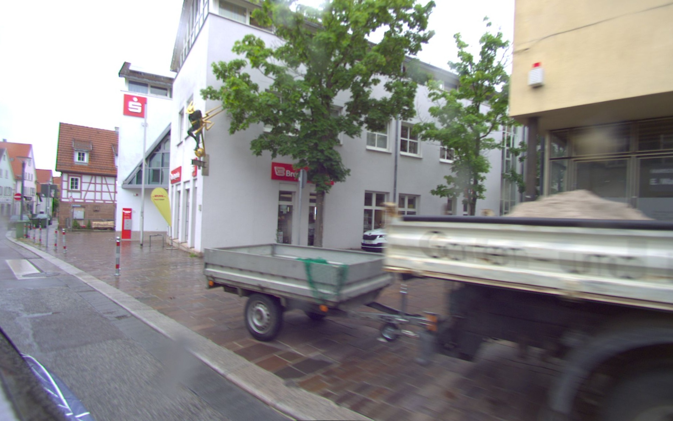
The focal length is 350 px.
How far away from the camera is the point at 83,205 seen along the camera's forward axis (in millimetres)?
34661

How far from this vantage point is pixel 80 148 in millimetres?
34631

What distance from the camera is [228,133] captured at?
12659 mm

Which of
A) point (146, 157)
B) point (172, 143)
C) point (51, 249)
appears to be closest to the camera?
point (51, 249)

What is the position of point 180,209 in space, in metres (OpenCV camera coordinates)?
(-7.49, 0.04, 17.34)

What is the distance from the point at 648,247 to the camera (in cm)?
160

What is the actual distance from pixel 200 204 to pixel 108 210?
97.6ft

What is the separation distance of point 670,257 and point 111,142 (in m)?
45.5

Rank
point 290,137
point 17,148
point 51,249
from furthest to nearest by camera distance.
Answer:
point 17,148 → point 51,249 → point 290,137

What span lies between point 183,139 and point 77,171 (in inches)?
1007

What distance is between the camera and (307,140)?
37.3 ft

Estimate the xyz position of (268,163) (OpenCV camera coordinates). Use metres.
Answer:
(-2.43, -1.72, 13.46)

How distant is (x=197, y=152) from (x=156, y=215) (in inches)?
423

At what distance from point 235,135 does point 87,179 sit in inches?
1195

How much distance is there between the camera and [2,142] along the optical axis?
68.9 meters

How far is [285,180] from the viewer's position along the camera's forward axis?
1386 cm

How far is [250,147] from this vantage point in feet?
42.9

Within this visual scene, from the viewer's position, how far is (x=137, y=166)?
20.4 m

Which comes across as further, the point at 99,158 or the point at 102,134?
the point at 102,134

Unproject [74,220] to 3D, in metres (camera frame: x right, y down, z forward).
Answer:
(-23.77, 1.02, 32.32)

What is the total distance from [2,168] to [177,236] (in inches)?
2509

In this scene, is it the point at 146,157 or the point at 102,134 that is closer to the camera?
the point at 146,157
